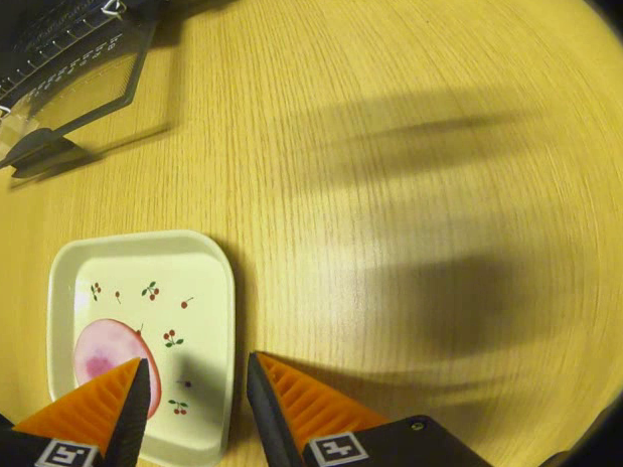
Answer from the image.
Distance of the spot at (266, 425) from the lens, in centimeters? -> Approx. 9.9 centimeters
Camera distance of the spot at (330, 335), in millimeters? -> Approx. 137 millimeters
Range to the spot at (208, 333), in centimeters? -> Approx. 14.4 centimeters
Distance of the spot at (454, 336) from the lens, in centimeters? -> Approx. 12.5 centimeters
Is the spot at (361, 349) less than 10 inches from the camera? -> Yes
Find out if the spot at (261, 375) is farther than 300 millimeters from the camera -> No
